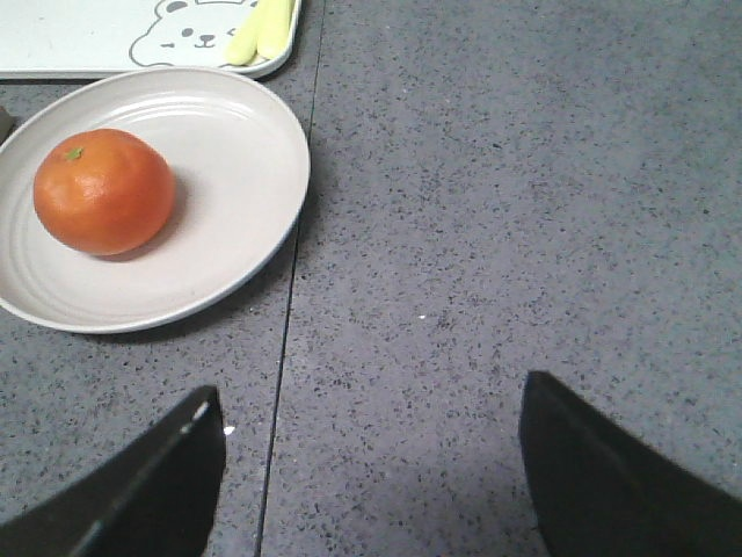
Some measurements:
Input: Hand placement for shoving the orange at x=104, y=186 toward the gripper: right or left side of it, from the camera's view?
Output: left
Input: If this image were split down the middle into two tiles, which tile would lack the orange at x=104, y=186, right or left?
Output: right
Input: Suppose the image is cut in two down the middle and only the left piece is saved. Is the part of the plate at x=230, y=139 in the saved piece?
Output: yes
